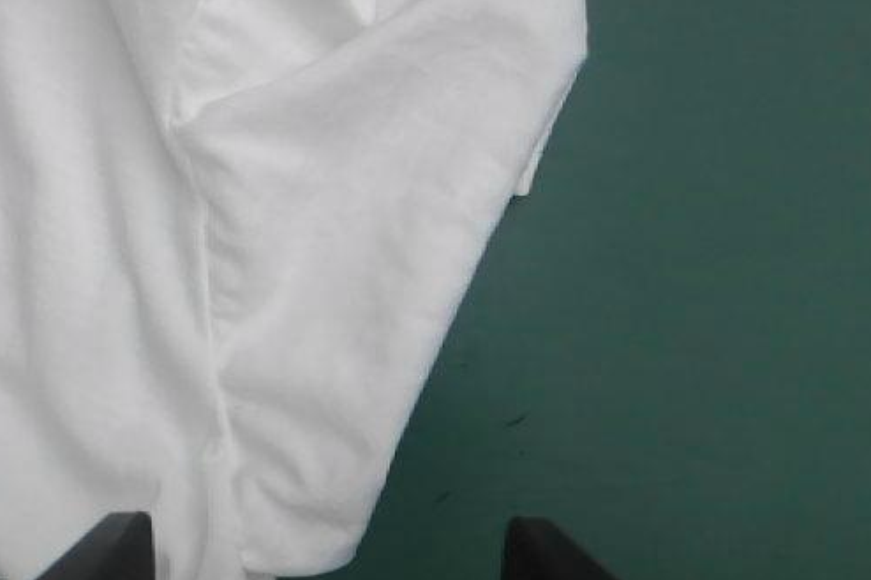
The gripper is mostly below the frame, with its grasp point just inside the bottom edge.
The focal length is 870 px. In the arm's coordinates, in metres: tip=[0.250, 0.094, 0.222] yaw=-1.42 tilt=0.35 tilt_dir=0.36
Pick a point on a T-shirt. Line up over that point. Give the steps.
T-shirt: pixel (120, 238)
Going straight down, the gripper lands at: (351, 459)
Error right in the image ≈ -0.070 m
Error up in the image ≈ 0.061 m
Image right, in the arm's axes = (cos(yaw), sin(yaw)) = (cos(-1.42), sin(-1.42)) = (0.150, -0.989)
Image up, in the arm's axes = (-sin(yaw), cos(yaw)) = (0.989, 0.150)
Move = error right × image right + error up × image up = -0.070 × (0.150, -0.989) + 0.061 × (0.989, 0.150) = (0.050, 0.078) m
Target = tip + move = (0.250, 0.094) + (0.050, 0.078) = (0.300, 0.172) m
Distance to move = √(0.050² + 0.078²) = 0.093 m
Lined up before the move (within 0.02 m)? 0.093 ≥ 0.02, so no
